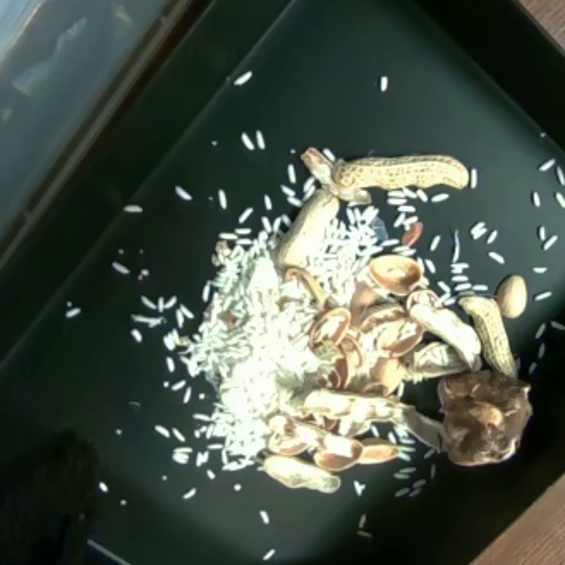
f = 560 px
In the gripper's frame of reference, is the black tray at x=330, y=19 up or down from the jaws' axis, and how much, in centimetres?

up 6.6 centimetres

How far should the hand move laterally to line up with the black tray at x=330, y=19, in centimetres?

left 1.0 centimetres

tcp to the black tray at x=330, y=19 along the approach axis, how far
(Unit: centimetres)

14.1 centimetres

